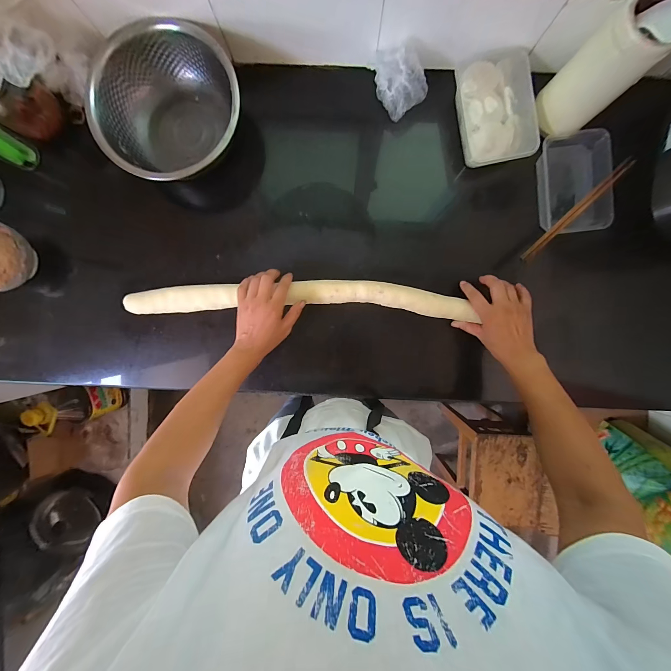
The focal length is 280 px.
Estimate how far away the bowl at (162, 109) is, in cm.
46.5
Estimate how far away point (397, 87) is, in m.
0.439
